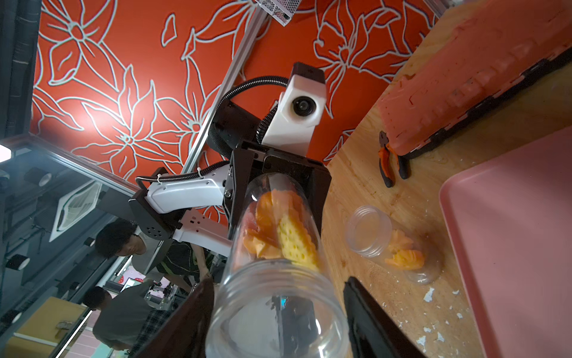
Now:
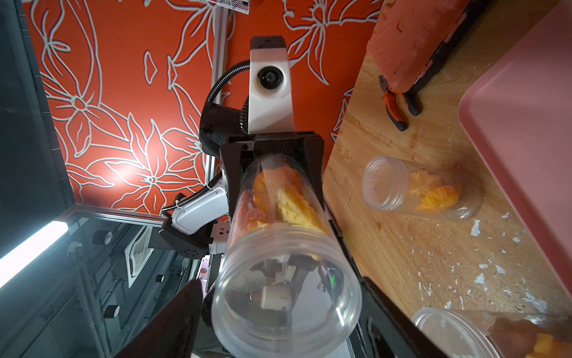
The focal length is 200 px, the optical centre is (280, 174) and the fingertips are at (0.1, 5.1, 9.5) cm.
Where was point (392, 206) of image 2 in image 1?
[370, 255]
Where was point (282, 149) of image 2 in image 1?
[290, 171]
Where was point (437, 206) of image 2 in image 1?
[404, 266]
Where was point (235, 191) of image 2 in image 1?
[240, 200]
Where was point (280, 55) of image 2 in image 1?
[319, 91]
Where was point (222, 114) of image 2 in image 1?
[238, 115]
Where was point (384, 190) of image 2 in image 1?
[367, 238]
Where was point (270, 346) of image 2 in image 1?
out of view
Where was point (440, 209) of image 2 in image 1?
[404, 269]
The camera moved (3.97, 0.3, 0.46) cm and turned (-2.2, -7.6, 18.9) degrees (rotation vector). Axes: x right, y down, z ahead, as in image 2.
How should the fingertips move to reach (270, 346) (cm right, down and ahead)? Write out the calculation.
Same point in image 1: out of view, so can't triangulate
Estimated depth: about 8.4 cm
Right of the camera: about -0.4 cm
Down from the camera: about 6.7 cm
Offset = (right, down, depth) - fingertips = (-0.4, 6.7, 8.4) - (0.1, 5.1, 9.5) = (-0.5, 1.6, -1.1) cm
Between the fingers? yes
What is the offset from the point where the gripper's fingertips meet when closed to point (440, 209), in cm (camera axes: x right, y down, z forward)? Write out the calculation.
Same point in image 1: (404, 269)
Lens distortion: small
Corrected for the turn = (404, 269) rotated by (2.2, 7.6, -18.9) degrees = (468, 216)
Shift in x = 468 - 440 = 28 px
Pixels from centre = 468 - 280 = 188 px
Depth = (focal length * move right - pixels from centre * move ahead) / shift = (200 * 3.97 - 188 * 0.46) / 28 = (794 - 86.48) / 28 = 707.52 / 28 = 25.3 cm
Right of the camera: about 20.3 cm
Down from the camera: about 4.2 cm
Offset = (right, down, depth) - fingertips = (20.3, 4.2, 25.3) - (0.1, 5.1, 9.5) = (20.2, -0.9, 15.8) cm
Between the fingers? no
